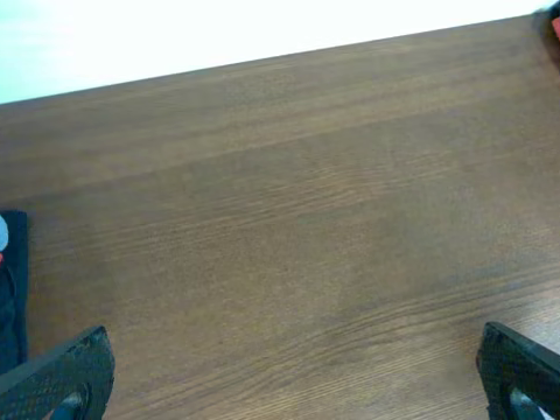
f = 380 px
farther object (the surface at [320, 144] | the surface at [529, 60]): surface at [529, 60]
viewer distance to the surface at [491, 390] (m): 0.09
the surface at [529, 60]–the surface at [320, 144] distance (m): 0.38
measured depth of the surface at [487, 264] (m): 0.43
